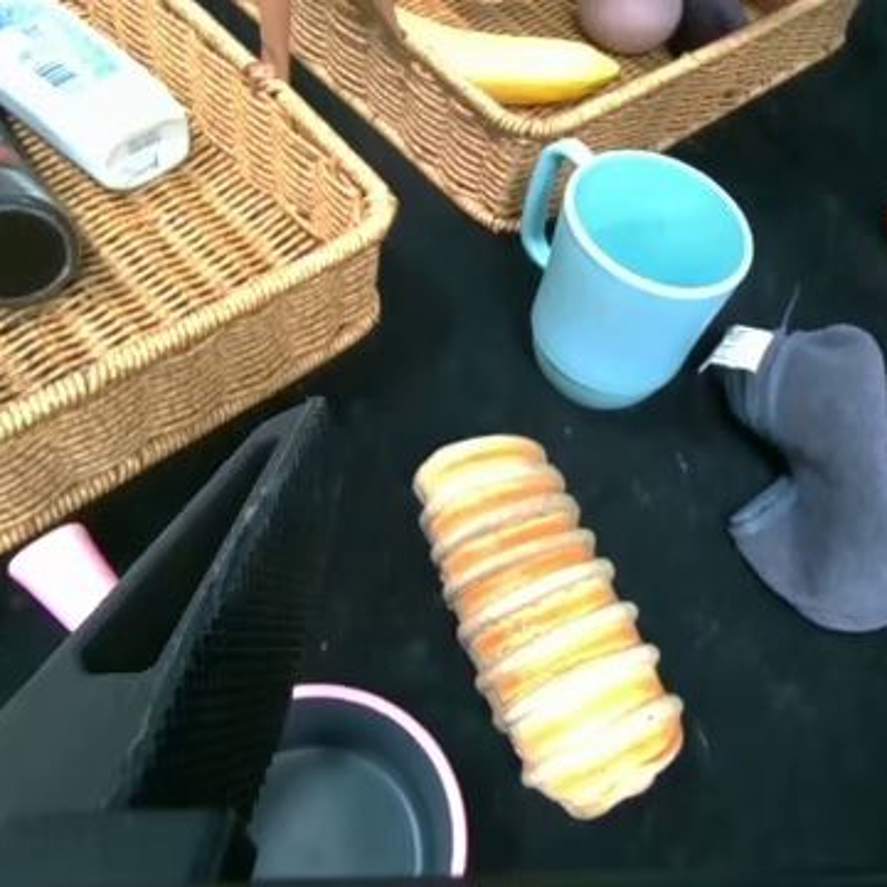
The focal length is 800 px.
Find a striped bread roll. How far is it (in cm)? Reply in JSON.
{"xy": [585, 705], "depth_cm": 26.9}
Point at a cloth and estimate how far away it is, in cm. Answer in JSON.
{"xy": [836, 533], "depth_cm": 34.3}
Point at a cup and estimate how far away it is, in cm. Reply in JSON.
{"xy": [683, 259], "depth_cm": 35.5}
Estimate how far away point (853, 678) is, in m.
0.338
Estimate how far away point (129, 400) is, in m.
0.276
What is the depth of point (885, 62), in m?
0.617
